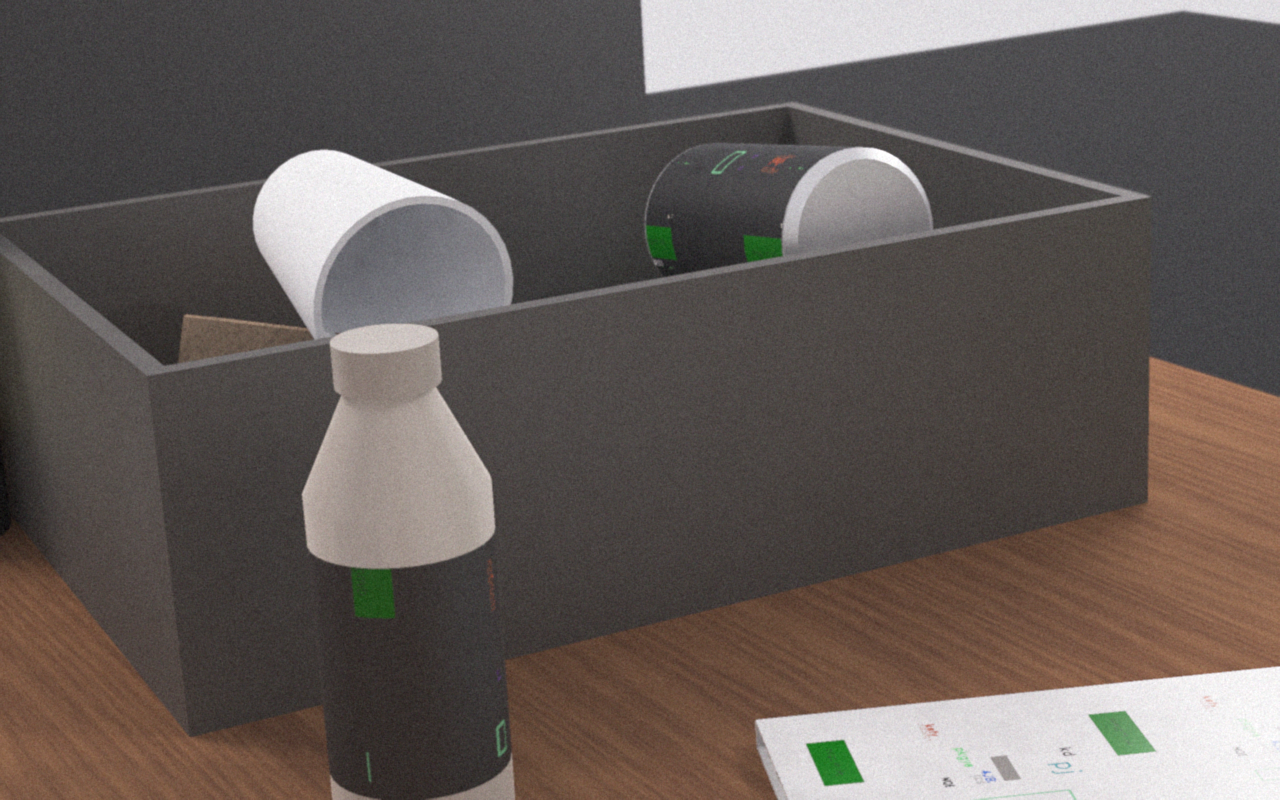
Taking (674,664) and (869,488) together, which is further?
(869,488)

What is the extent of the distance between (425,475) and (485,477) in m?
0.02

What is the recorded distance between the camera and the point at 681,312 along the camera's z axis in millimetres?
805

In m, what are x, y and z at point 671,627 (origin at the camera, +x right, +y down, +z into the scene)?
(0.011, 0.078, 0.826)

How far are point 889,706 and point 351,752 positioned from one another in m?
0.17

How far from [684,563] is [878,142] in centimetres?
27.8

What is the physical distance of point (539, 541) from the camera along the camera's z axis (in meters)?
0.80

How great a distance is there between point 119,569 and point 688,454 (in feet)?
0.65

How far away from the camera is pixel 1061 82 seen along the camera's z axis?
19.578 ft

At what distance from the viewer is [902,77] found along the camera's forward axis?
615.6cm

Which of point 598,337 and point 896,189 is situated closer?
point 598,337

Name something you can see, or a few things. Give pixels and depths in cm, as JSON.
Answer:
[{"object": "cup", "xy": [383, 255], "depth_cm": 93.2}, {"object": "can", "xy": [776, 203], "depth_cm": 89.1}]

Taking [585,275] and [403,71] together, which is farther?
[403,71]

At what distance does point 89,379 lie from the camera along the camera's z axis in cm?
79.7

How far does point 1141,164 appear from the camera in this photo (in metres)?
5.00

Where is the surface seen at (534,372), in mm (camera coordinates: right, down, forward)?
(-35, -9, 785)

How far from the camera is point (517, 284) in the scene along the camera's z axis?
105.7cm

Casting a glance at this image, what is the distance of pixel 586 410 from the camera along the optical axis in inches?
31.38
